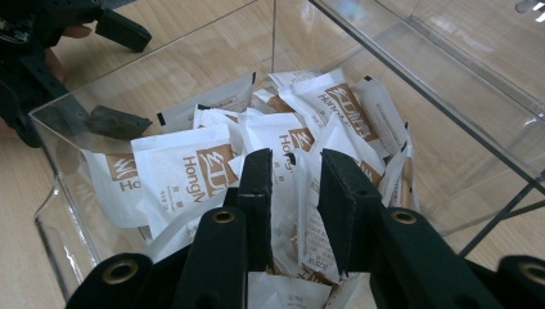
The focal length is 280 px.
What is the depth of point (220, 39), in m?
0.152
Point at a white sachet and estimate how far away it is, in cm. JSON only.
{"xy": [183, 157], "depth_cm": 14.3}
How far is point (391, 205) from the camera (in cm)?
13.3
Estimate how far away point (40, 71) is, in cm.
17.0
